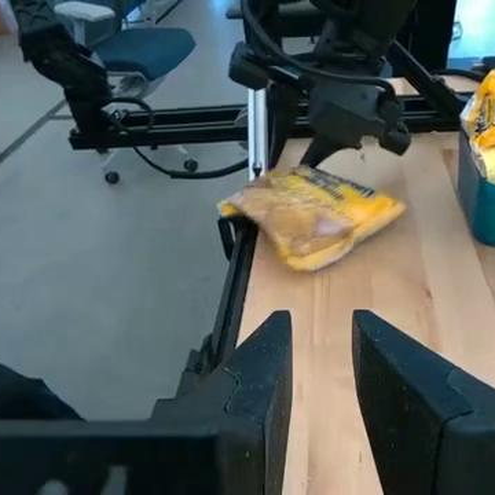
<question>Forward gap along the gripper's pointing direction between gripper tips and the yellow Maruchan packet at [315, 217], in centimeters? A rough figure will do.</question>
<answer>29 cm</answer>
<question>How far must I translate sideways so my jaws align with the black frame rail at [239, 297], in centimeters? A rough figure will do.</question>
<answer>left 5 cm</answer>
<question>how much further does the gripper need to advance to be level with the black frame rail at [239, 297]
Give it in centimeters. A rough figure will do.</question>
<answer>24 cm</answer>
